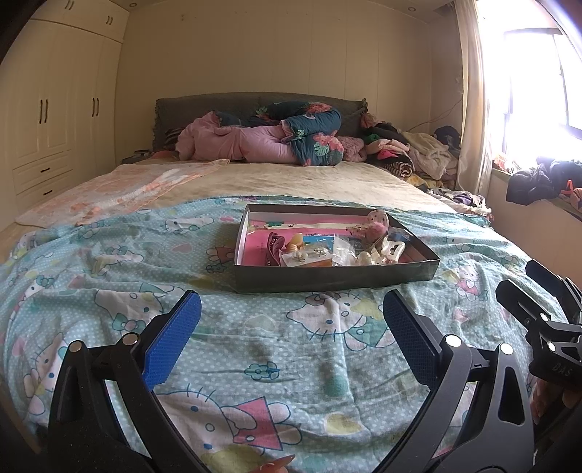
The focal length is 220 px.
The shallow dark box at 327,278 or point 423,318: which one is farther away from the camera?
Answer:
The shallow dark box at 327,278.
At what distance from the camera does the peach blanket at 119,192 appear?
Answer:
63.7 cm.
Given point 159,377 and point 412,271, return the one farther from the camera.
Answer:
Point 412,271.
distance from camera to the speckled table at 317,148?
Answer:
Not visible.
